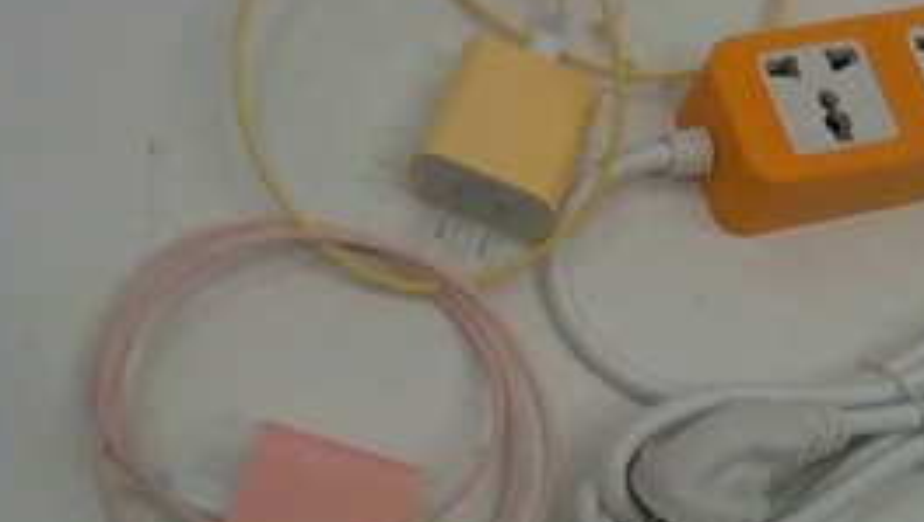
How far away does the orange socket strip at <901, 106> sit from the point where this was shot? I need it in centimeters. Estimated at 38.6 centimeters.
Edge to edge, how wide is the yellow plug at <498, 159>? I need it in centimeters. Best guess: 4.0 centimeters.
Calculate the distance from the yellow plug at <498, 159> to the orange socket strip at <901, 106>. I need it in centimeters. Straight line: 11.8 centimeters.
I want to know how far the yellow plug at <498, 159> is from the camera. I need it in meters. The yellow plug at <498, 159> sits about 0.362 meters away.
